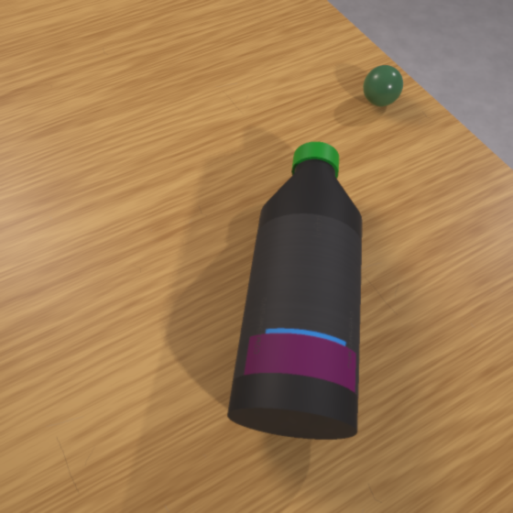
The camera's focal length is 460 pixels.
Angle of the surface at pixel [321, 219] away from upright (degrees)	83 degrees
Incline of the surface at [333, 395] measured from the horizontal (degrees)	32 degrees
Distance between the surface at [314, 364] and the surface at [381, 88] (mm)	238 mm
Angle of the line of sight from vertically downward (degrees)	31 degrees
